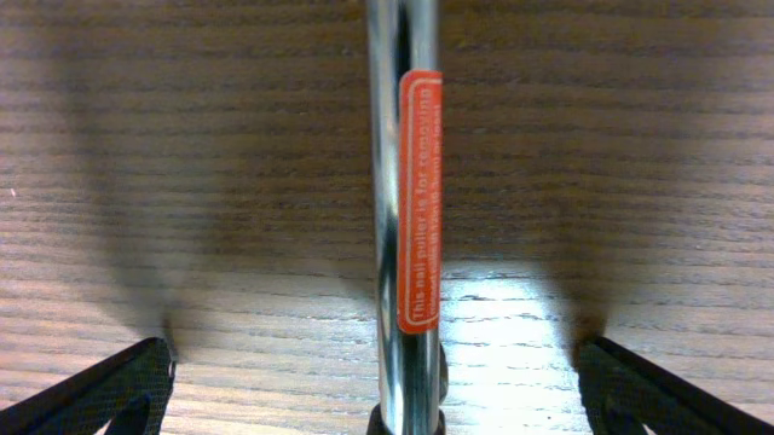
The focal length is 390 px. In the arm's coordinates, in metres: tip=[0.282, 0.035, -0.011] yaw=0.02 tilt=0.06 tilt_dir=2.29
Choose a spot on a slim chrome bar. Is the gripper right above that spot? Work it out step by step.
Slim chrome bar: at (402, 360)
Going straight down, the gripper lands at: (386, 349)
Gap right in the image: about 0.004 m
Gap up in the image: about 0.025 m (as if seen from straight overhead; perspective puts the point's pixel below the landing spot)
Image right, in the arm's axes = (cos(yaw), sin(yaw)) = (cos(0.02), sin(0.02)) = (1.000, 0.020)
Image up, in the arm's axes = (-sin(yaw), cos(yaw)) = (-0.020, 1.000)
Move = gap right * image right + gap up * image up = 0.004 * (1.000, 0.020) + 0.025 * (-0.020, 1.000) = (0.004, 0.025) m
New position = tip + move = (0.282, 0.035) + (0.004, 0.025) = (0.286, 0.060) m
Length of the move = sqrt(0.004^2 + 0.025^2) = 0.025 m
Lined up (within 0.02 m)? 0.025 >= 0.02, so no
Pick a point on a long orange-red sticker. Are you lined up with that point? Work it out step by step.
Long orange-red sticker: at (420, 82)
Going straight down, the gripper lands at: (386, 349)
Gap right in the image: about 0.005 m
Gap up in the image: about 0.065 m
Image right, in the arm's axes = (cos(yaw), sin(yaw)) = (cos(0.02), sin(0.02)) = (1.000, 0.020)
Image up, in the arm's axes = (-sin(yaw), cos(yaw)) = (-0.020, 1.000)
Move = gap right * image right + gap up * image up = 0.005 * (1.000, 0.020) + 0.065 * (-0.020, 1.000) = (0.004, 0.065) m
New position = tip + move = (0.282, 0.035) + (0.004, 0.065) = (0.286, 0.100) m
Length of the move = sqrt(0.004^2 + 0.065^2) = 0.065 m
Lined up (within 0.02 m)? 0.065 >= 0.02, so no
